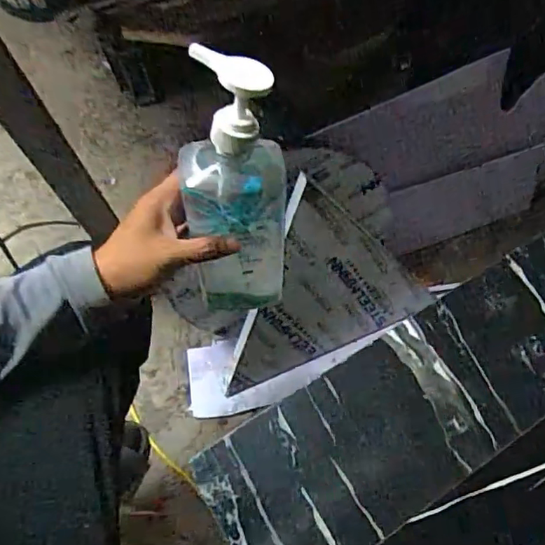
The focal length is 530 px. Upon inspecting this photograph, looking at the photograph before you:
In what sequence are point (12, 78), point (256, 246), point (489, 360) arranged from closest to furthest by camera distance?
1. point (489, 360)
2. point (256, 246)
3. point (12, 78)

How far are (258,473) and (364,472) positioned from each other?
7.9 cm

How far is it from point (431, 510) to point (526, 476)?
79 mm

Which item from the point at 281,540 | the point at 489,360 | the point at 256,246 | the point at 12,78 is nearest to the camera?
the point at 281,540

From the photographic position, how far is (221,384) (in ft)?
3.255

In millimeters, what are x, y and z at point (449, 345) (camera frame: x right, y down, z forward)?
(150, 63, 428)

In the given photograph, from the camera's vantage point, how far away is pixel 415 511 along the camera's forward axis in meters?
0.373

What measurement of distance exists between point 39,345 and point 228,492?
0.654ft

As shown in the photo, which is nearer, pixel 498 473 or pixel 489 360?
pixel 498 473

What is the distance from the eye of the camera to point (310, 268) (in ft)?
2.818

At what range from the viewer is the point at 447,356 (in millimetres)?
424

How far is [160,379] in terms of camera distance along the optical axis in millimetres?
1028

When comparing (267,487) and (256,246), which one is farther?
(256,246)

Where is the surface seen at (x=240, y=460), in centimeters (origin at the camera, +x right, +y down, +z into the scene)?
(-2.1, 14.2, 40.0)

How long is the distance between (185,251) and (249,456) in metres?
0.182

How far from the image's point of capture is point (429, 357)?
1.388 feet

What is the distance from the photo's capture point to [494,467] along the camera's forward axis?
15.05 inches

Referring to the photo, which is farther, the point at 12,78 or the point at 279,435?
the point at 12,78

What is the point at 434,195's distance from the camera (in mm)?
1015

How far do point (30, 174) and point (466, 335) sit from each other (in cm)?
107.9

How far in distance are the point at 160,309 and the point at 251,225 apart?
24.14 inches

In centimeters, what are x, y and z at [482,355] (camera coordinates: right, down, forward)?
(17.9, 7.1, 42.6)

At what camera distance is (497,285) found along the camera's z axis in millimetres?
455
